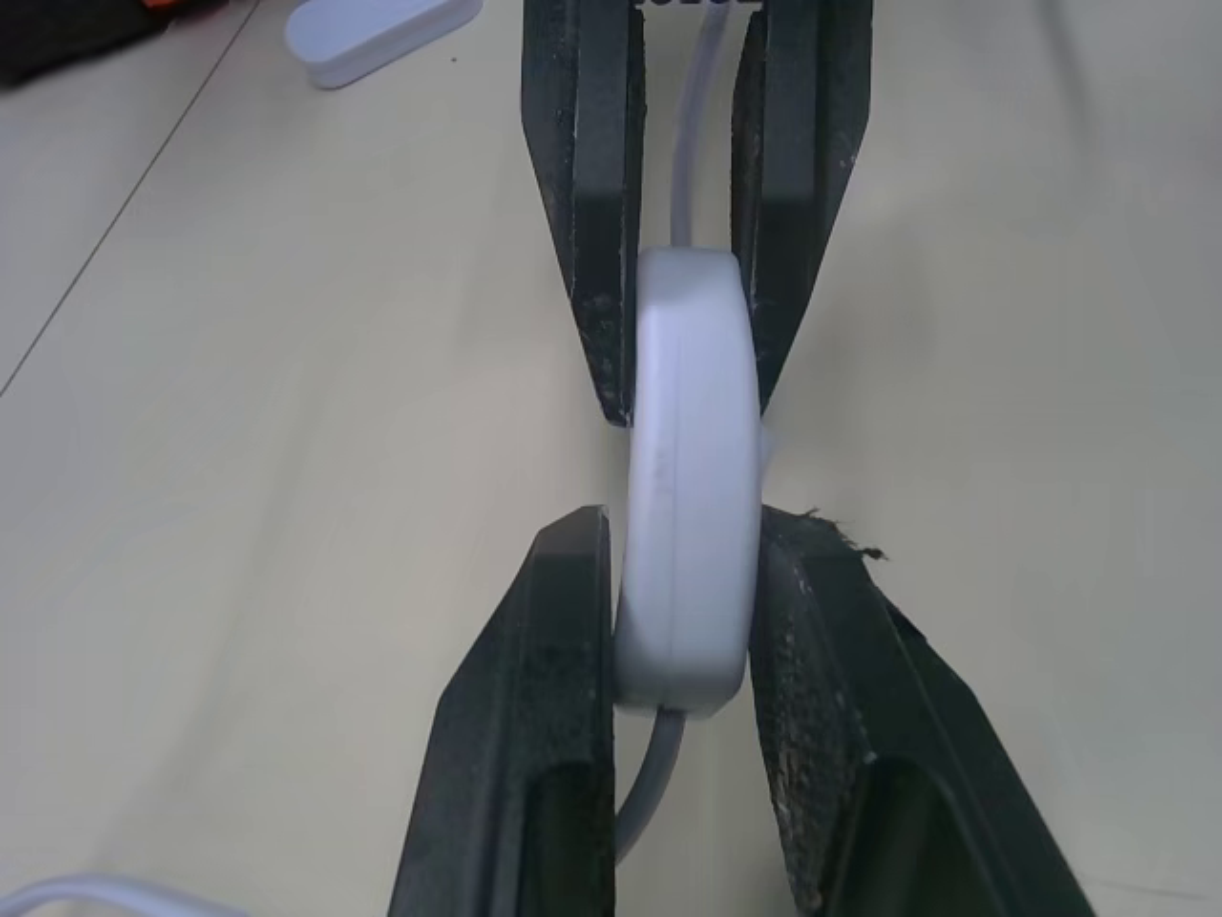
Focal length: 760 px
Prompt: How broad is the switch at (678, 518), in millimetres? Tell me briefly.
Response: The real-world width of the switch at (678, 518) is close to 14 millimetres.

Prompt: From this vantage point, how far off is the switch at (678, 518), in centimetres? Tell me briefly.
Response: From where the picture was taken, the switch at (678, 518) is about 7.7 centimetres away.

